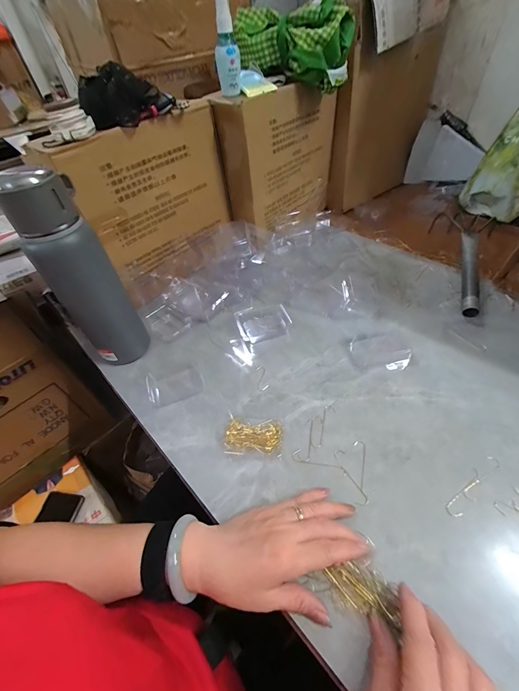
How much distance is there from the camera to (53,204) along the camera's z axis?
0.336 m

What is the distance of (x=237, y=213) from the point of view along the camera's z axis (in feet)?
2.051

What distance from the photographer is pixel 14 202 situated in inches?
12.70

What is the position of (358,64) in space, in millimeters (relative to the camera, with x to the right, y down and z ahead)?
(194, -549, 577)

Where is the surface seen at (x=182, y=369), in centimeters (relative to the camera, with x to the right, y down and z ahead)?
(-12.4, 3.9, 47.7)

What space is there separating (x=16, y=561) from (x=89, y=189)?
453 millimetres

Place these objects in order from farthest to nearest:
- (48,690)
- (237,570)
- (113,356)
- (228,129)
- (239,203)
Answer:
(239,203) → (228,129) → (113,356) → (237,570) → (48,690)

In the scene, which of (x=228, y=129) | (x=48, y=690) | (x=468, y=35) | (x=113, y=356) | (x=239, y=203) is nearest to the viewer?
(x=48, y=690)

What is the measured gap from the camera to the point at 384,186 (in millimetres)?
841

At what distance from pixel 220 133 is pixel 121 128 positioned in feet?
0.584

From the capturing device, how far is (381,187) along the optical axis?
0.835 m

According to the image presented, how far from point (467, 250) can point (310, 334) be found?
13.44 inches

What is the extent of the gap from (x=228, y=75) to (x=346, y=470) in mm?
626

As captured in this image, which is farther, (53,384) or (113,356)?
(53,384)

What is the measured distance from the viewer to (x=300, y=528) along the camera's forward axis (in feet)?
0.897

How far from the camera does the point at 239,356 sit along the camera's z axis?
1.574 ft

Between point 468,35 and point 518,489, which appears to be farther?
point 468,35

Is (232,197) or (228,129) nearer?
(228,129)

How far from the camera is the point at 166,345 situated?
0.515 m

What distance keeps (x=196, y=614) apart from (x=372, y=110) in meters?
0.987

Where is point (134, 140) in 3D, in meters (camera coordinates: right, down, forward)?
(-0.191, -0.315, 0.452)

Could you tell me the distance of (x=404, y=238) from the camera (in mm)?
688

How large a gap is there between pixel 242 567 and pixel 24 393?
22.26 inches
